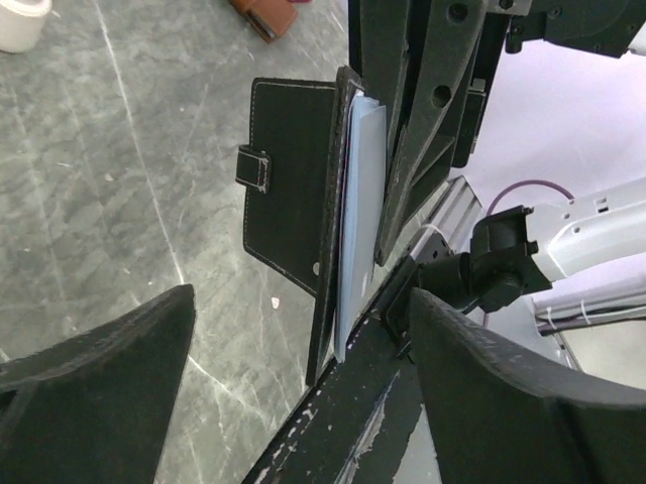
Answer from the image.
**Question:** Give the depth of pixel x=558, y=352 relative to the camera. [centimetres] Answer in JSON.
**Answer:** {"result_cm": 79.2}

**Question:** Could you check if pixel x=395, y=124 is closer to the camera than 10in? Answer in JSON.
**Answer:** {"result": true}

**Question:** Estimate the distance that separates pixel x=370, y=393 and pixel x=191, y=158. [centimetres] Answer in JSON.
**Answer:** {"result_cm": 26.7}

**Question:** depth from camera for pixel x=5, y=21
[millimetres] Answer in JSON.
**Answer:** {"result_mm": 253}

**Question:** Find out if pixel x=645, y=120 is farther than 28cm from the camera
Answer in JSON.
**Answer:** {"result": true}

